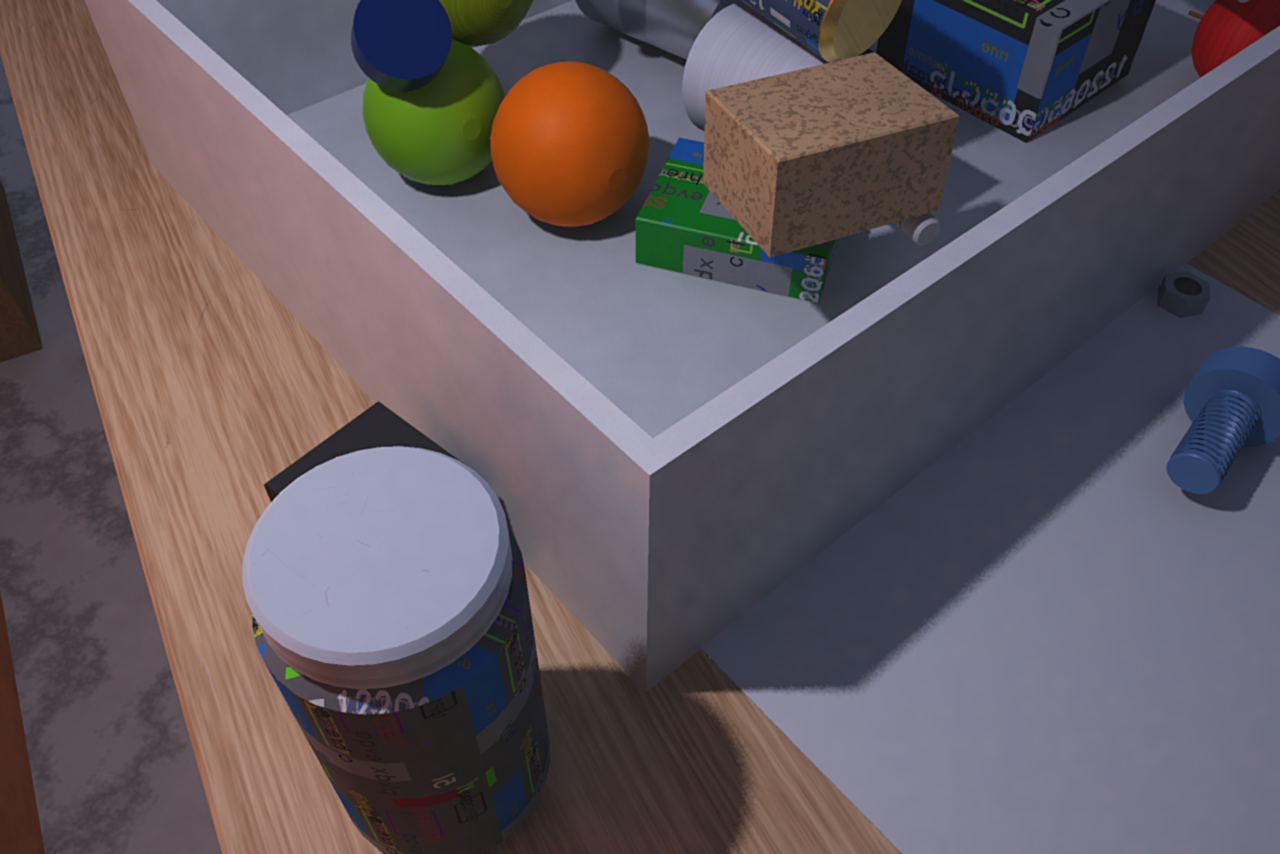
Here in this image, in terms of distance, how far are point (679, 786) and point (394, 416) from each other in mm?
160

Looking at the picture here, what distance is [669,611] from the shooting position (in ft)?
1.08

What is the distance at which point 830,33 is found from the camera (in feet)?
1.46

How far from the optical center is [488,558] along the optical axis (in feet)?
0.80

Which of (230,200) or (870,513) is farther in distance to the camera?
(230,200)

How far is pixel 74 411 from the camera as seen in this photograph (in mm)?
1334

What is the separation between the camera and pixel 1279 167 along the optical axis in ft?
1.70

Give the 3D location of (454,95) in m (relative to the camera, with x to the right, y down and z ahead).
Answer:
(-0.087, -0.155, 0.490)

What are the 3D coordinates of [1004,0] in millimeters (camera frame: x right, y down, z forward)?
(186, -217, 533)

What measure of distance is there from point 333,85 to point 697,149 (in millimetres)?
222

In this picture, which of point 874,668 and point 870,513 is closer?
point 874,668

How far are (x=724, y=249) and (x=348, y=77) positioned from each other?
0.26m

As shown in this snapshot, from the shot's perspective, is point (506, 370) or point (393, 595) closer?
point (393, 595)

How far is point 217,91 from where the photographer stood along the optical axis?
0.39 metres

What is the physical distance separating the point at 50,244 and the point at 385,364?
1.41m

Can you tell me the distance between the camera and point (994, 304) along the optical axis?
0.36 m

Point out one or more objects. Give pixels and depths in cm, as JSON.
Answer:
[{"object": "cylinder", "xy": [401, 41], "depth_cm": 46.2}, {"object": "nut", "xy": [1183, 294], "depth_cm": 47.6}]

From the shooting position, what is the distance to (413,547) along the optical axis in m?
0.24
